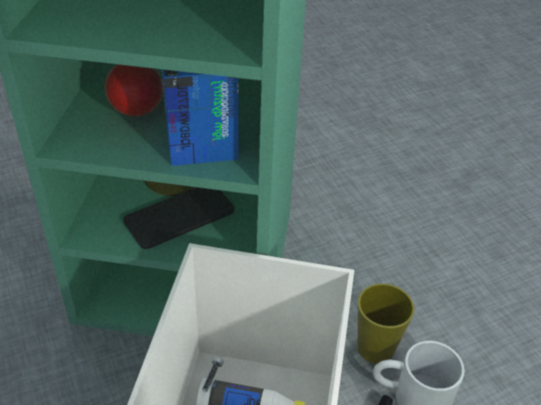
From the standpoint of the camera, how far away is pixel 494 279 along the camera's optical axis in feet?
3.56

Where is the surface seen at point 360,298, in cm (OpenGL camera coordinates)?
(12.2, -13.0, -91.9)

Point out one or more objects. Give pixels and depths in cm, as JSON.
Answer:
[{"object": "cup", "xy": [383, 312], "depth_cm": 96.8}, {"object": "bolt", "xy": [209, 380], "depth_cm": 86.8}]

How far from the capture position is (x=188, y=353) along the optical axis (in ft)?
2.90

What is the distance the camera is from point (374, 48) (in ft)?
5.27

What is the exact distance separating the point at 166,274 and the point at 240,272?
25.6cm

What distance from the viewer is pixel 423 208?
1201 mm

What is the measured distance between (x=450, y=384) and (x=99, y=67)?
0.64 metres

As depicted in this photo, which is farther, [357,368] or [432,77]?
[432,77]

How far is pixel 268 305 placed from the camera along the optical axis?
0.86 meters

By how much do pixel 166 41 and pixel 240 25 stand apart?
0.269 feet

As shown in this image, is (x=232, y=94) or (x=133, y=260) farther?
(x=133, y=260)

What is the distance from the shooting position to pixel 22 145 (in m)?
0.77

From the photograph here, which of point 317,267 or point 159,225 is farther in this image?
point 159,225

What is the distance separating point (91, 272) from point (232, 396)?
0.30 m

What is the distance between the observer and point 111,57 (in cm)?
66.9

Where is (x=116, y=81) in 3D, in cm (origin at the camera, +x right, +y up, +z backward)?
(-18.2, 14.3, -79.8)

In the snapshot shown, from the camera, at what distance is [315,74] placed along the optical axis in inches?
59.54
